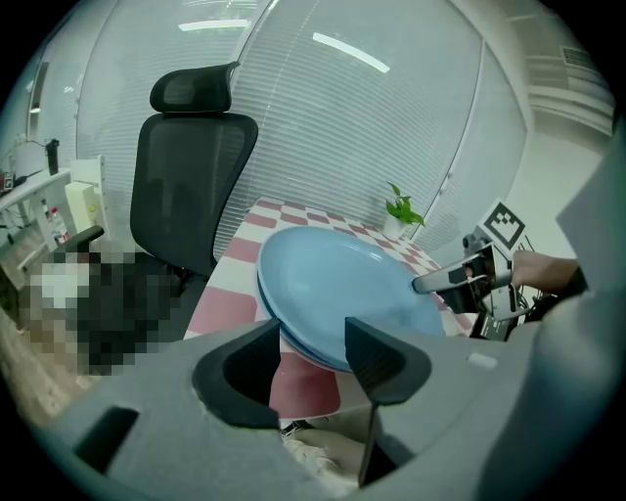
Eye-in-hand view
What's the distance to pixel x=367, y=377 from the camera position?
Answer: 7.8 centimetres
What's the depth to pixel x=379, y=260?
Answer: 26.1 centimetres
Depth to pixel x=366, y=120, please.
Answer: 46.0 centimetres
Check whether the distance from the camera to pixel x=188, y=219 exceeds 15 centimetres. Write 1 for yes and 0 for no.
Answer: 1
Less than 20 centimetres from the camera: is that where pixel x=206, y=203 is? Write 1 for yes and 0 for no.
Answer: 0
